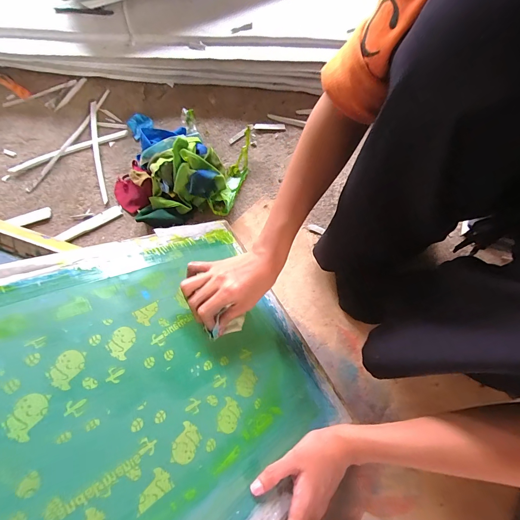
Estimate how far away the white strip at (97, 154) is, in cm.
58.7
